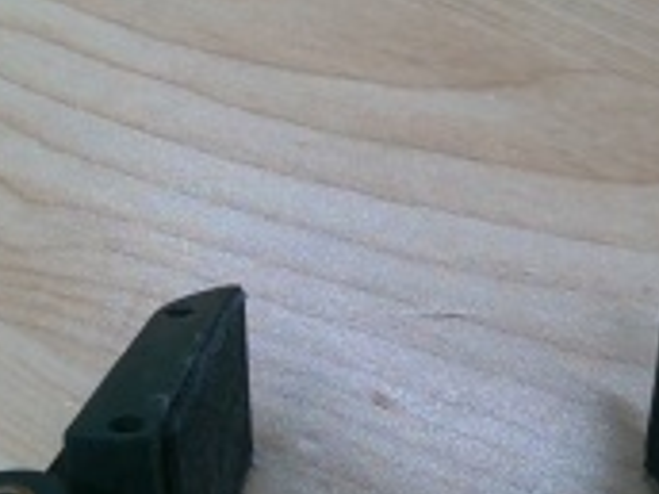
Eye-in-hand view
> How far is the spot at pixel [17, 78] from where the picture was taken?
15.1 centimeters
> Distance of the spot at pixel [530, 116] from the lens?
14.2 centimeters
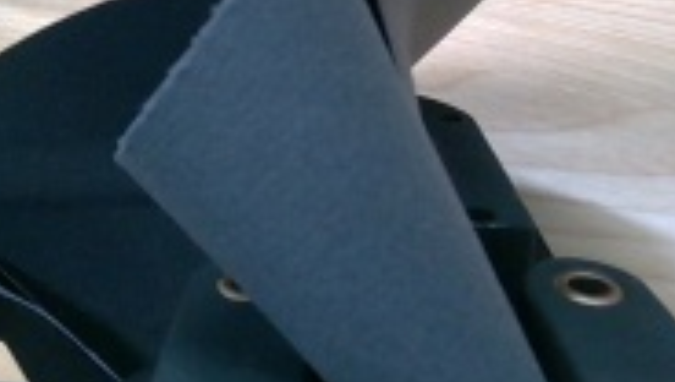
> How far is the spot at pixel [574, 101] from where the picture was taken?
23.9 centimeters
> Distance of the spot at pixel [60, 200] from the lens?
19.4 centimeters
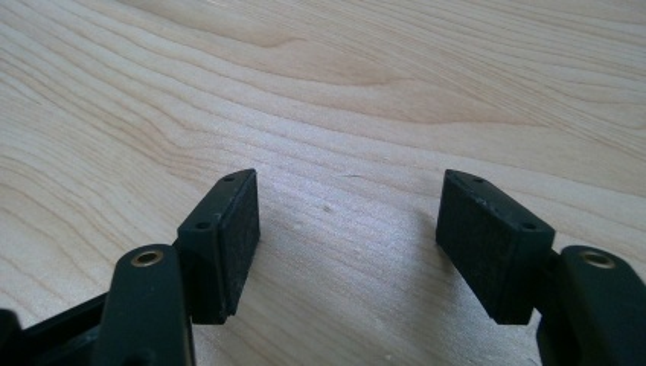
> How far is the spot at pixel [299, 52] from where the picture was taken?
15.2 centimeters
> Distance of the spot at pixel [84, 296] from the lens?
10.3 centimeters
